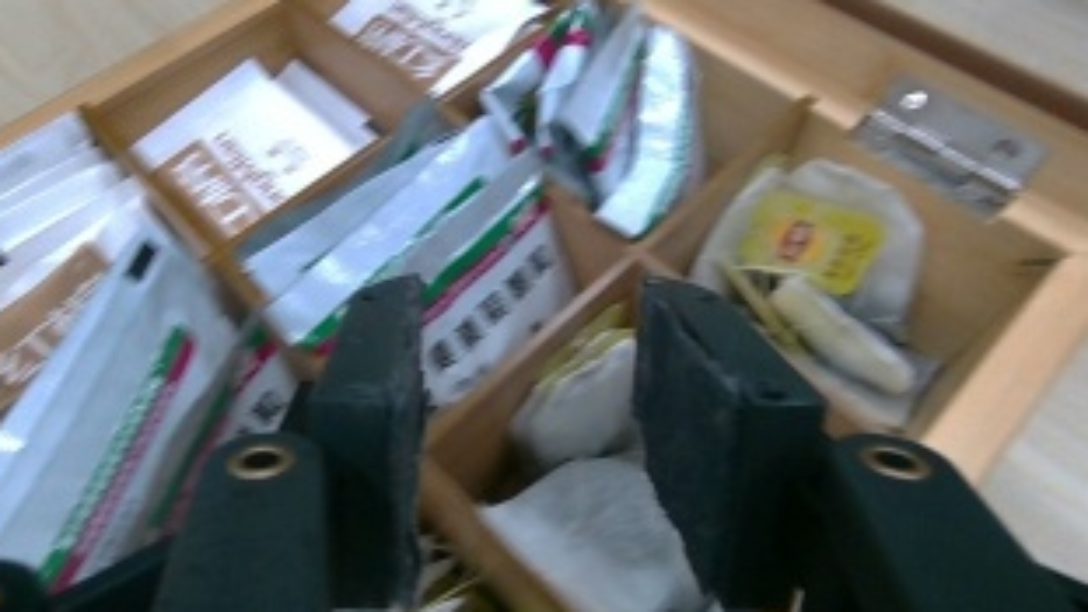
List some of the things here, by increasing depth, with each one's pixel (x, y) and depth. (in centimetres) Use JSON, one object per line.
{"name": "white tea bag", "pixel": [260, 386], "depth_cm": 16.5}
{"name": "white tea bag", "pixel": [495, 271], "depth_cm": 17.7}
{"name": "white tea bag", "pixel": [578, 414], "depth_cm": 17.9}
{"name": "white tea bag", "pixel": [666, 162], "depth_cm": 18.7}
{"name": "yellow tea bag", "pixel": [834, 246], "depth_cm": 19.9}
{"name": "white tea bag", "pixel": [348, 117], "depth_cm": 23.5}

